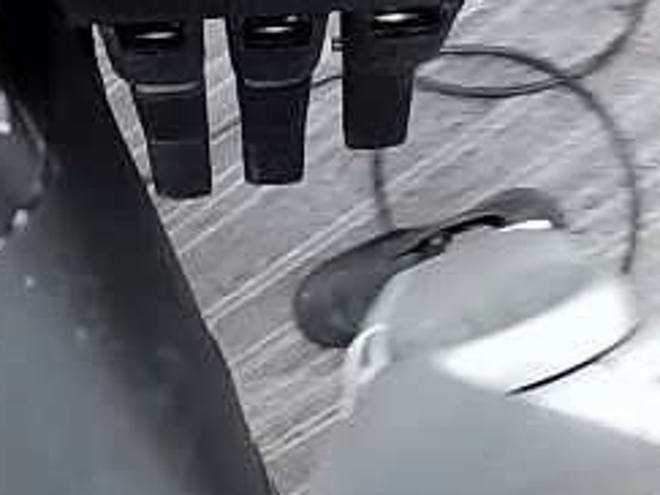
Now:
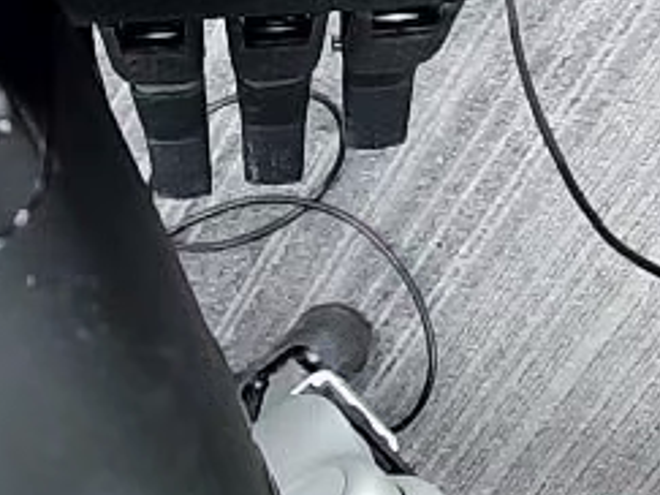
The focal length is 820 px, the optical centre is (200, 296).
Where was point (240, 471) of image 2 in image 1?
on the gripper
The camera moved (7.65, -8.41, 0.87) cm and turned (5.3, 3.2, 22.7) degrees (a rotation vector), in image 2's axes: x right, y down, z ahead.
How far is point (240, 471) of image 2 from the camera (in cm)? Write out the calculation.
Same point in image 1: it moves with the camera, so can't triangulate
Depth by eye ≈ 9.2 cm
